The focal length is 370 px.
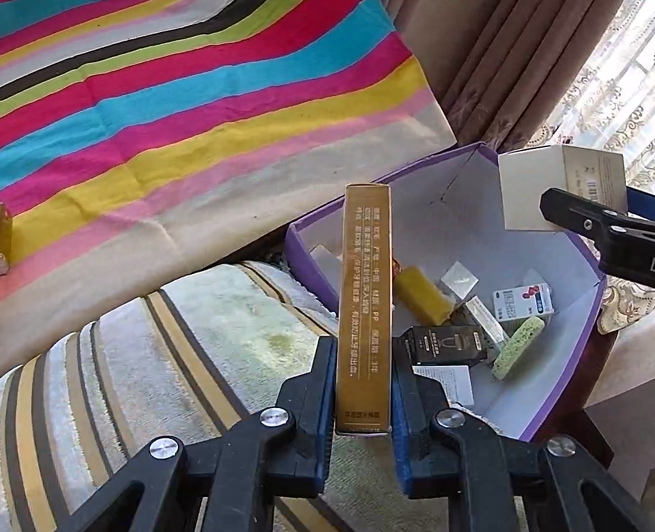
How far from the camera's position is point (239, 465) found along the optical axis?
0.06m

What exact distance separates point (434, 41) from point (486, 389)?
0.86m

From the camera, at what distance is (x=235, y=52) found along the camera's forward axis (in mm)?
400

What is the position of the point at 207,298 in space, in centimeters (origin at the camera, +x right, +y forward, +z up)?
(-6.1, 18.0, -1.7)

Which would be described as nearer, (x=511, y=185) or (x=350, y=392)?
(x=350, y=392)

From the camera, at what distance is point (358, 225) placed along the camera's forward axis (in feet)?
0.37

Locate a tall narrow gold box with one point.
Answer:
(365, 299)

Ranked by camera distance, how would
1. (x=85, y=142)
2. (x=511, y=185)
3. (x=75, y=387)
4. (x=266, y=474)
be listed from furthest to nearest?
(x=85, y=142)
(x=511, y=185)
(x=75, y=387)
(x=266, y=474)

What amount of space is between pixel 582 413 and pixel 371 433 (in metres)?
1.16

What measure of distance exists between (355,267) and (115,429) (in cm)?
10.4

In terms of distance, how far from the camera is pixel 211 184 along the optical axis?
0.901ft

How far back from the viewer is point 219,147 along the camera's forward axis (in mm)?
299

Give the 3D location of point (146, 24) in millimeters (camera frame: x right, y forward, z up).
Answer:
(-276, 405, 348)

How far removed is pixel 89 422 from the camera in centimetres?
10.8

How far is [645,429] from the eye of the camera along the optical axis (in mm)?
666

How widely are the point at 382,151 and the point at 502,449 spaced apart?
0.33m

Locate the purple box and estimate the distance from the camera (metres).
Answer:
(571,326), 0.342 metres

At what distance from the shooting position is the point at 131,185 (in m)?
0.26

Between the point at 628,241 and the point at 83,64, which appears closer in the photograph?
the point at 628,241
